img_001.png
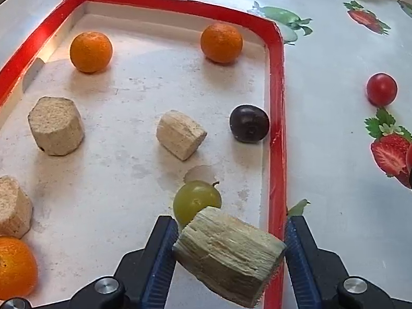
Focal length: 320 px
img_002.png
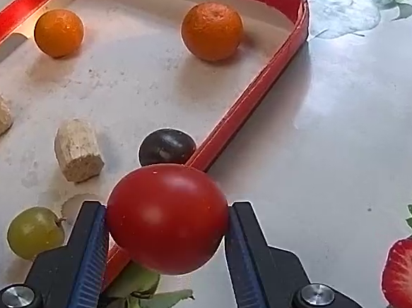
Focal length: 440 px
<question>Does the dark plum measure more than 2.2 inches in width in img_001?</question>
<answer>No.</answer>
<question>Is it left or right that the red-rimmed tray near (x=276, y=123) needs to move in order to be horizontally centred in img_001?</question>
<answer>Left.</answer>
